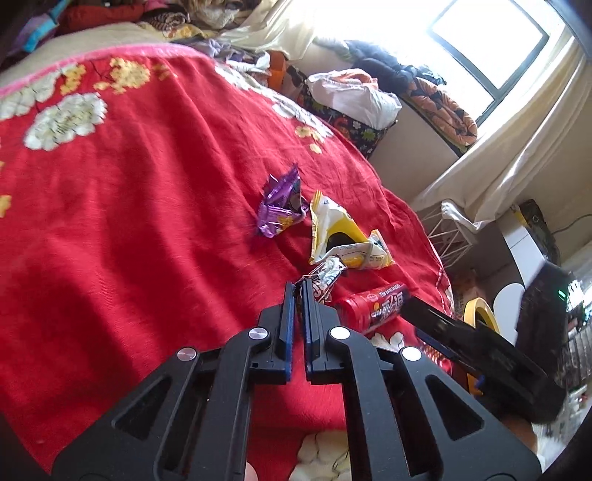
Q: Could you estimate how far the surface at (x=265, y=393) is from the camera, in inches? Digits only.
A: 3.4
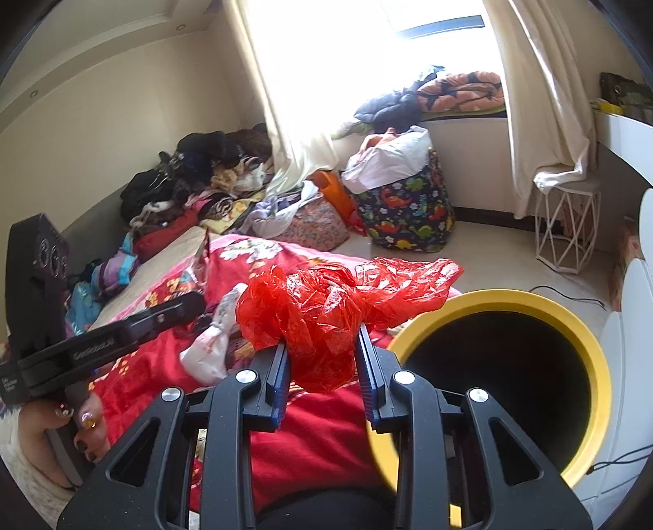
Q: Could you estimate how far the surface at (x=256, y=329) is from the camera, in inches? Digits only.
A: 4.2
